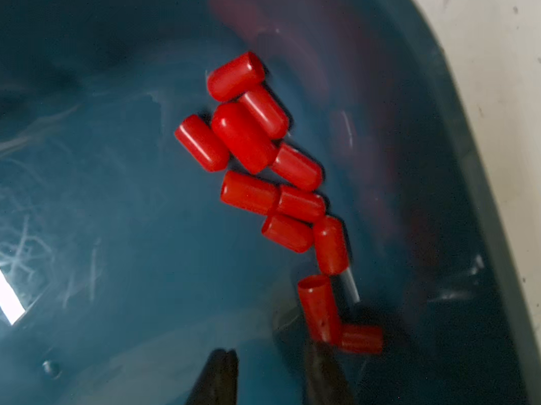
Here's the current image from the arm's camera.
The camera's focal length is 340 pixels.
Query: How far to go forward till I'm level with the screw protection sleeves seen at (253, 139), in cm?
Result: 4.3cm.
